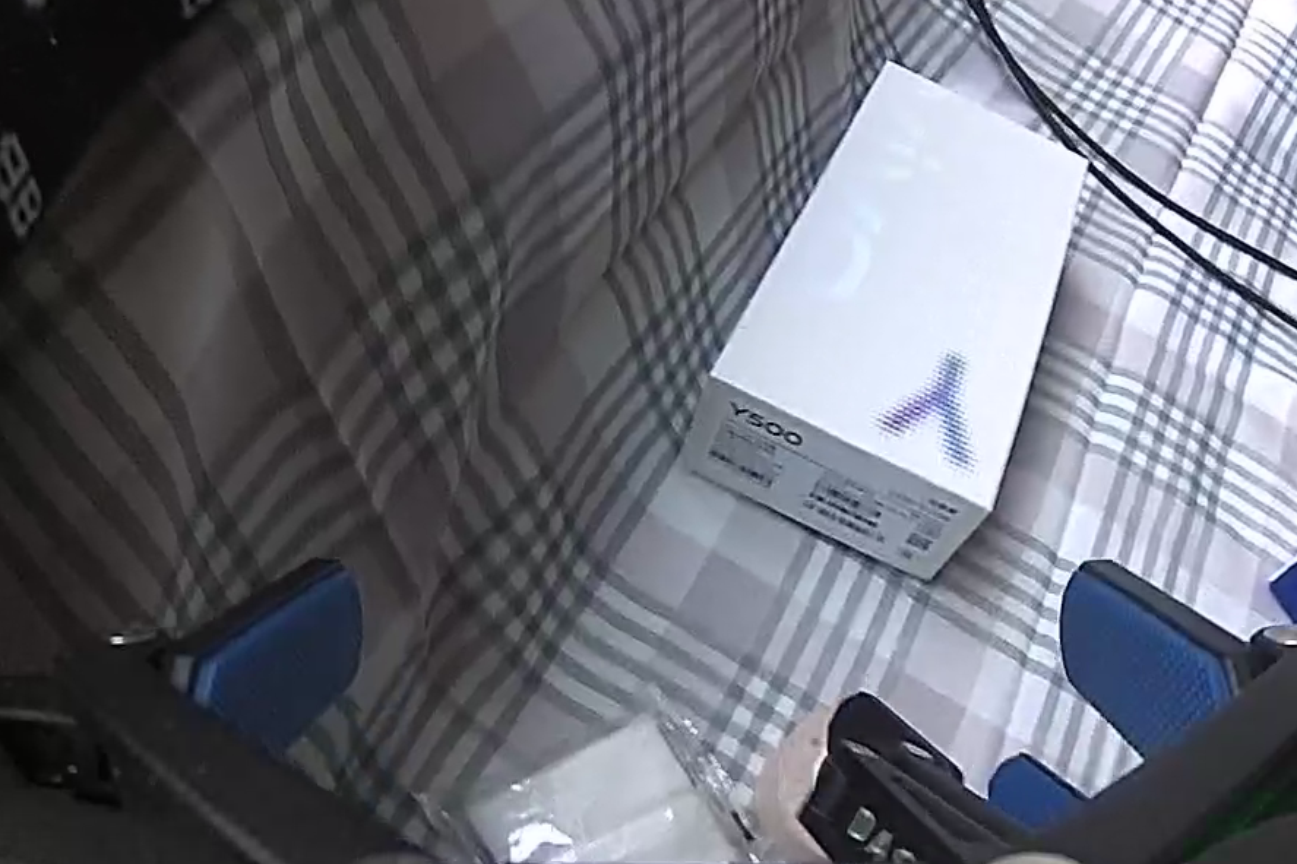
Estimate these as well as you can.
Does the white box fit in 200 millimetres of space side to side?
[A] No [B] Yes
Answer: [B] Yes
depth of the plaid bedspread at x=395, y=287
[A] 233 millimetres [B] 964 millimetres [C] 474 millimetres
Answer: [A] 233 millimetres
